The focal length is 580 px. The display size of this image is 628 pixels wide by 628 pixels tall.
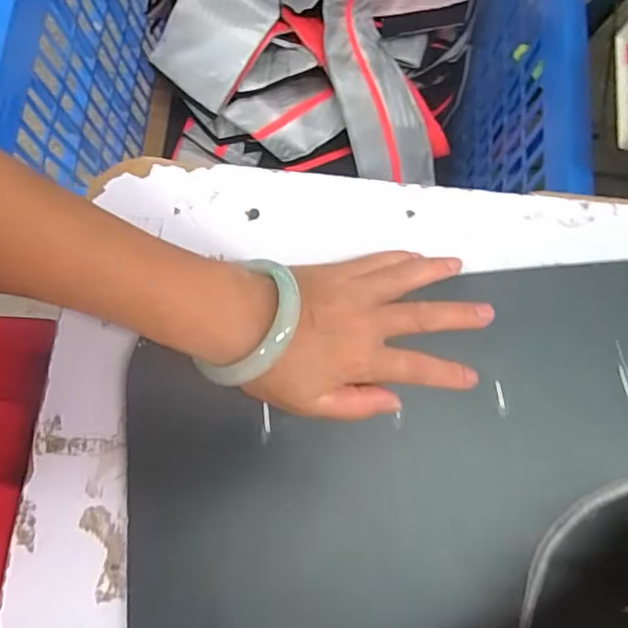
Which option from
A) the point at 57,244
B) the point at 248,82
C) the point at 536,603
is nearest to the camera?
the point at 57,244

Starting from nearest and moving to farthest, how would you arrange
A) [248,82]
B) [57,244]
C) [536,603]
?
1. [57,244]
2. [536,603]
3. [248,82]

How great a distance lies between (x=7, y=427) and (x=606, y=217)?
0.414 metres

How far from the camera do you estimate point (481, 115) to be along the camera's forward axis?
0.917 meters

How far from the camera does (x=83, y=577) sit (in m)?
0.346

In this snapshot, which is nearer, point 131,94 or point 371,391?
point 371,391

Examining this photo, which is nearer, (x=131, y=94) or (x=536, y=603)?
(x=536, y=603)

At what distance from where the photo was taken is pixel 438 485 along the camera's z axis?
347mm

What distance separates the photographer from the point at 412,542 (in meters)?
0.341

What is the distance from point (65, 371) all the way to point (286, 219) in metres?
0.167

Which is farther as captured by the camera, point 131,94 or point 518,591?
point 131,94

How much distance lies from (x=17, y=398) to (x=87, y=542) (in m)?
0.109

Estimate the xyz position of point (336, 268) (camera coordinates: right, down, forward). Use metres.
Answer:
(0.014, -0.028, 0.348)

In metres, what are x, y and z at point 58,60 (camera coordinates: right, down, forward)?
(-0.310, -0.309, 0.693)

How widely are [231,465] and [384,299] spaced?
0.133 m

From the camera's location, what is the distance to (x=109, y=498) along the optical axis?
353 mm

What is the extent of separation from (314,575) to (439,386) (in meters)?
0.127

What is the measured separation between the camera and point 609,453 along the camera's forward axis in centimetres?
34.6

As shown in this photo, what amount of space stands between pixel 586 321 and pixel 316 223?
18.4cm

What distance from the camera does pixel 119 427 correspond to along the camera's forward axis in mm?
360

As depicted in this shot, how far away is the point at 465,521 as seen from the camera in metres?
0.342

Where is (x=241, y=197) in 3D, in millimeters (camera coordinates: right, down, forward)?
(-48, -79, 383)

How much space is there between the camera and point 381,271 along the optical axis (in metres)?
0.349
